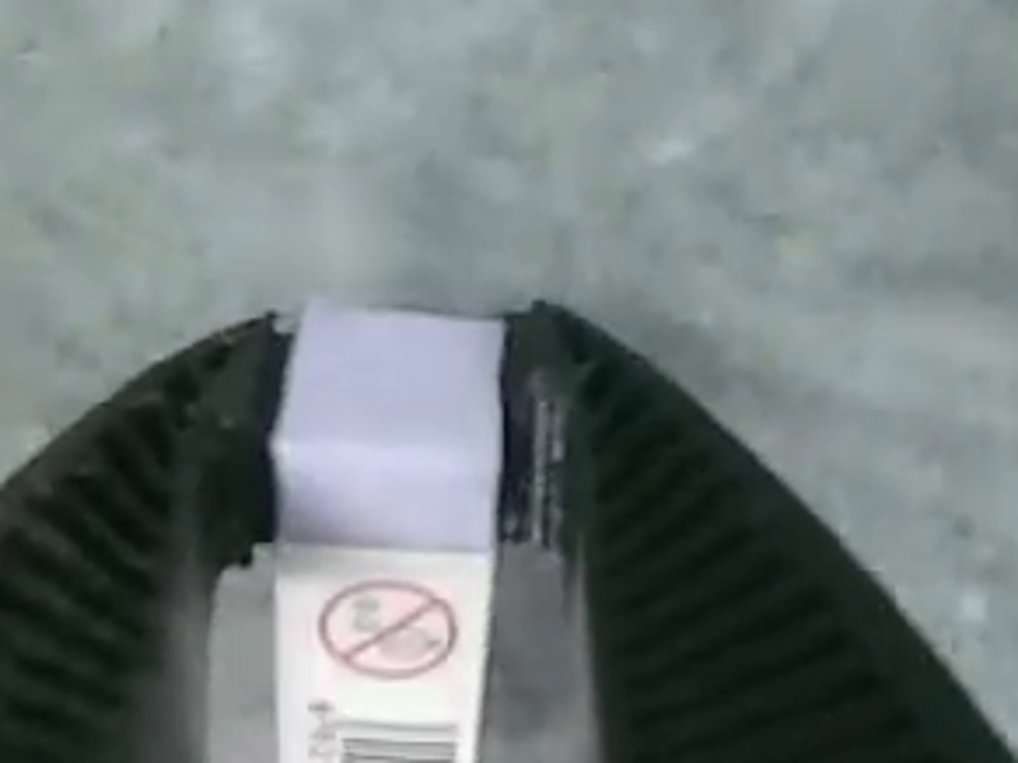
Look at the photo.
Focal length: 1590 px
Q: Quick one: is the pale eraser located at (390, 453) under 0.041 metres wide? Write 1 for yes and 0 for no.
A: 1
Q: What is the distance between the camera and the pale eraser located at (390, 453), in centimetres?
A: 12 centimetres
